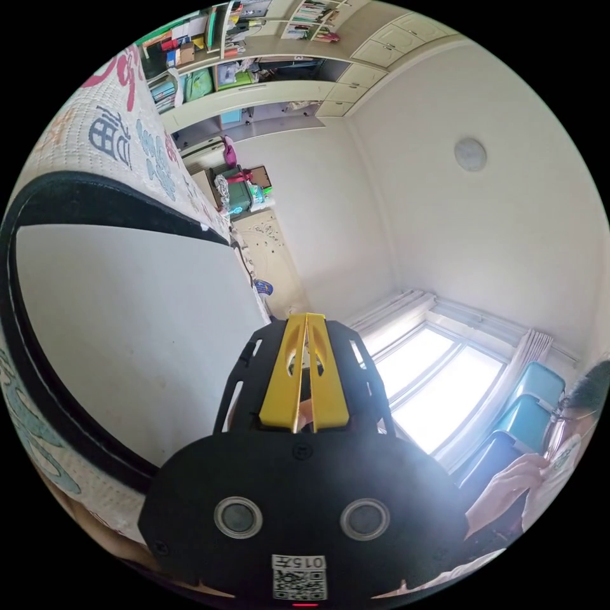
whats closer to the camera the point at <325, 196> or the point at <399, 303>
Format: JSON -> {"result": "point at <325, 196>"}
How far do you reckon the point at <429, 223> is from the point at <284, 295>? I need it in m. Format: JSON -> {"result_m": 2.42}
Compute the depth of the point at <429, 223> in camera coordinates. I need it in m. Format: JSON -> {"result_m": 2.02}
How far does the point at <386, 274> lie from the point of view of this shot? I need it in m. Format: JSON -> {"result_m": 3.32}
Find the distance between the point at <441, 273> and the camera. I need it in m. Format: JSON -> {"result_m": 2.28}
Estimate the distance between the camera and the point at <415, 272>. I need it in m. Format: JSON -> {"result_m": 2.83}
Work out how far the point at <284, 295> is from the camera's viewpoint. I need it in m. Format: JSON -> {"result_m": 2.69}
